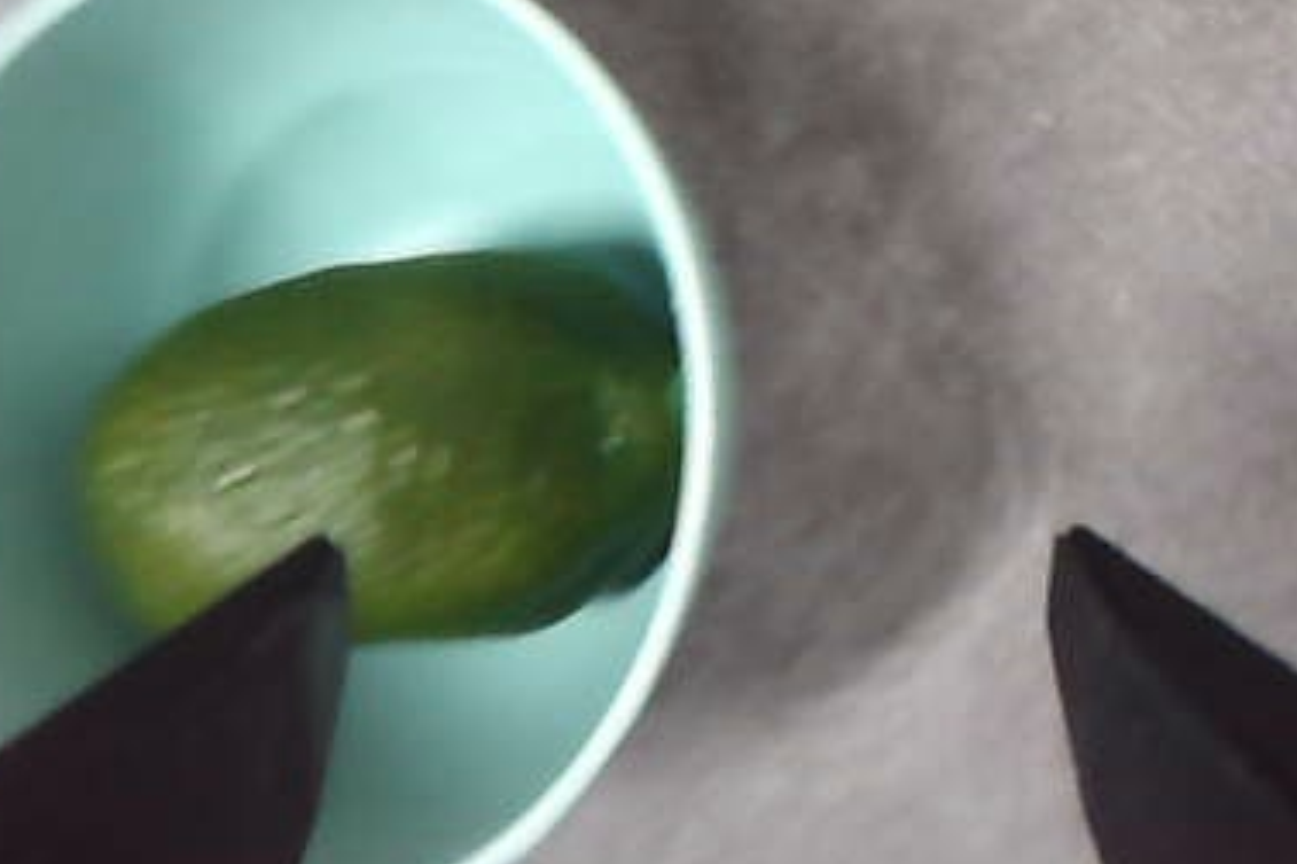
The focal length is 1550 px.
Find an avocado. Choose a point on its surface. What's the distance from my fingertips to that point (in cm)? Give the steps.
Where the fingertips would meet: at (703, 584), depth ≈ 12.3 cm
Avocado: at (393, 442), depth ≈ 18.2 cm
Ahead = object depth − fingertip depth = 18.2 − 12.3 = 5.9 cm
Right of the fingertips ≈ -3.6 cm
Down from the fingertips ≈ -0.3 cm
Straight-line distance = √(ahead² + right² + down²) = √(5.9² + (-3.6)² + (-0.3)²) = 6.9 cm
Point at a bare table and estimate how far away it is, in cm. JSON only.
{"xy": [1009, 12], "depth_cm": 21.4}
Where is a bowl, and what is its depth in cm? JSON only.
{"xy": [15, 153], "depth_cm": 20.4}
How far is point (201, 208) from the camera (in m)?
0.23
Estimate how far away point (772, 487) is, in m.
0.22
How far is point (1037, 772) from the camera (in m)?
0.20
